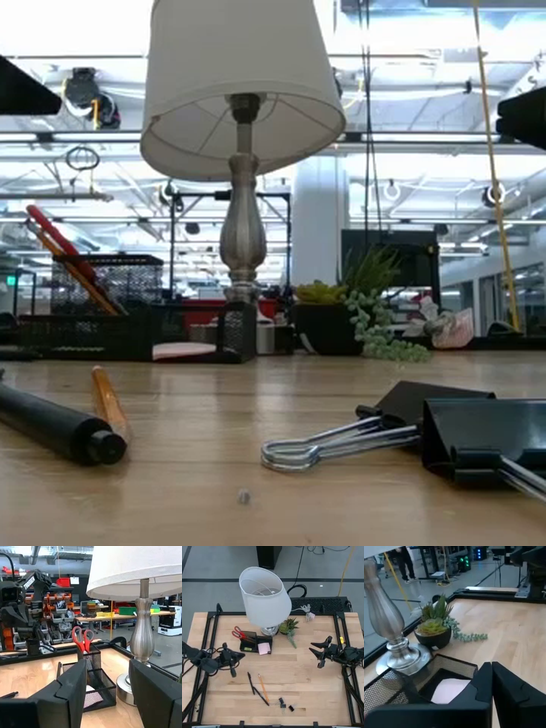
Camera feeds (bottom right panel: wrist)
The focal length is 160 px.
Q1. Camera distance of the organizer near x=407, y=690? Roughly is fine.
A1. 25 centimeters

Q2. Camera distance of the surface at x=483, y=655? Roughly is fine.
A2. 41 centimeters

Q3. Camera distance of the surface at x=430, y=553? Roughly is fine.
A3. 439 centimeters

Q4. Camera distance of the surface at x=488, y=582? Roughly is fine.
A4. 363 centimeters

